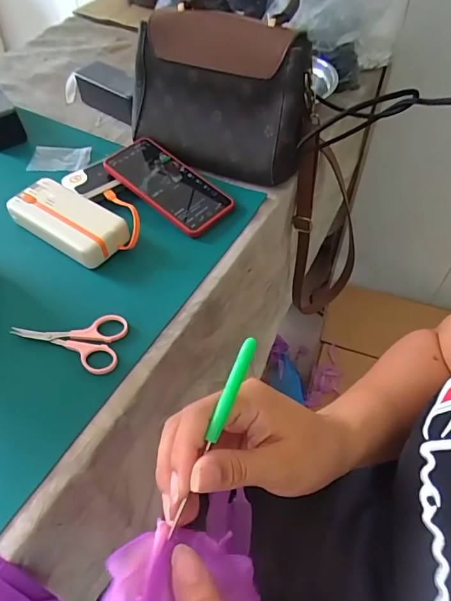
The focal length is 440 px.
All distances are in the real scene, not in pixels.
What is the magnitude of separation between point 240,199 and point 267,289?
0.520 feet

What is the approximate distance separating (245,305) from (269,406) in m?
0.36

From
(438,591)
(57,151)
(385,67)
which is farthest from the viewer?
(385,67)

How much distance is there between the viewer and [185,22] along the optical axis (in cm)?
51.1

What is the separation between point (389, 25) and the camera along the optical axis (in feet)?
2.44

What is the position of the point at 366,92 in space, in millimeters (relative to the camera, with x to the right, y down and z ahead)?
(251, -368, 788)

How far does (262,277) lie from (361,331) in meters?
0.77

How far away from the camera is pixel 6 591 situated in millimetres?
325

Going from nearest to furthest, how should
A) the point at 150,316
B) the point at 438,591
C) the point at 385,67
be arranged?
the point at 438,591 < the point at 150,316 < the point at 385,67

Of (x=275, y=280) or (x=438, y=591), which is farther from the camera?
(x=275, y=280)

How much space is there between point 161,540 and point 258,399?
0.09 meters

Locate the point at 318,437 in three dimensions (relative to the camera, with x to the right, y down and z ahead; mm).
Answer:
(58, 86, 278)

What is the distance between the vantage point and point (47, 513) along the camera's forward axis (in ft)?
1.17

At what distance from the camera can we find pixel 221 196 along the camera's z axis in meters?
0.56

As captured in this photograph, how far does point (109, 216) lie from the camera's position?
0.51 meters

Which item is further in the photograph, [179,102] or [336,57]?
[336,57]

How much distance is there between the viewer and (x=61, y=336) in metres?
0.44

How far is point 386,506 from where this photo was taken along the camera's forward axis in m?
0.33

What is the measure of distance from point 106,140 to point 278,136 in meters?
0.27

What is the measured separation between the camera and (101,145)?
64.6 cm

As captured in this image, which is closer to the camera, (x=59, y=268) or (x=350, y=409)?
(x=350, y=409)

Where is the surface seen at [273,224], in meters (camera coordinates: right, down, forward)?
(0.063, -0.100, 0.586)

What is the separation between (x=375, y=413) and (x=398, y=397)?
0.03 metres
